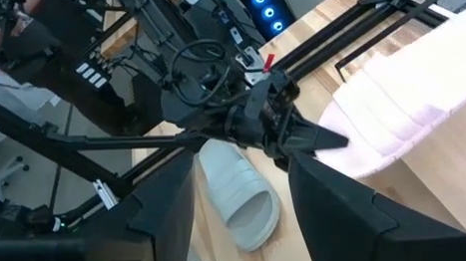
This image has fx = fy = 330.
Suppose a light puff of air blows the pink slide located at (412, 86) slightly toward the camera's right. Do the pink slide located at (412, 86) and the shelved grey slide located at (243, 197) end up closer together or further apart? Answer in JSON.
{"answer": "further apart"}
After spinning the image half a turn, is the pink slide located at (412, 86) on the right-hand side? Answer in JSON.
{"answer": "no"}
